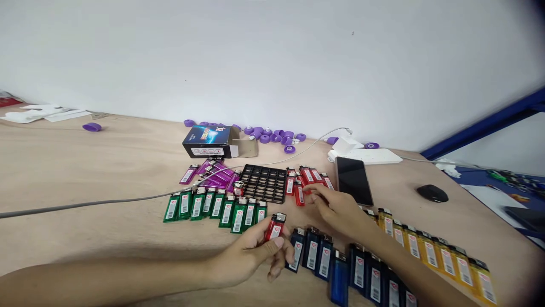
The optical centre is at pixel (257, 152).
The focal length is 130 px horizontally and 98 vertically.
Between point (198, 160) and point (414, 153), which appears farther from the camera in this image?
point (414, 153)

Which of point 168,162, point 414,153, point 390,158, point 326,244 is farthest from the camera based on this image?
point 414,153

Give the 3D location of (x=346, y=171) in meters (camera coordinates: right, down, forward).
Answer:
(0.583, 0.165, 0.862)

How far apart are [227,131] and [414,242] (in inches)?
20.80

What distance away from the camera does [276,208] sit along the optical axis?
0.976 feet

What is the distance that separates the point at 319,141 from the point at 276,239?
0.453 metres

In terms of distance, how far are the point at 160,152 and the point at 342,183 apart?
101.3 centimetres

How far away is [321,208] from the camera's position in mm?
243

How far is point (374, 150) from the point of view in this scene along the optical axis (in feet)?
1.516

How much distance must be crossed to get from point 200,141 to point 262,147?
0.688 feet

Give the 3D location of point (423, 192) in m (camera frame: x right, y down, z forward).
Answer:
(0.457, 0.148, 0.363)

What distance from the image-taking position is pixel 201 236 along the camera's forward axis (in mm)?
247

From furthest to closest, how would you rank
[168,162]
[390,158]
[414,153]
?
[414,153]
[390,158]
[168,162]

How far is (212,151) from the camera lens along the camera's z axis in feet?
1.257

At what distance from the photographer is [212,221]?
0.266 m

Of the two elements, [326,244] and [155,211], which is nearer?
[326,244]

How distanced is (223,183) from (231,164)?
8.1 cm

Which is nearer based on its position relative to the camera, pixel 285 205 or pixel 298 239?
pixel 298 239

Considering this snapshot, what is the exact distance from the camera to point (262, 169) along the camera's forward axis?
381 mm

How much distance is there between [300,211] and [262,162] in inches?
7.53

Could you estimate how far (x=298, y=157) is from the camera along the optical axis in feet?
1.433

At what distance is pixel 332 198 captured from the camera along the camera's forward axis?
0.761ft

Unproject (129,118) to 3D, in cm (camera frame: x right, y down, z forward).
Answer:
(-55.5, -19.5, 57.2)
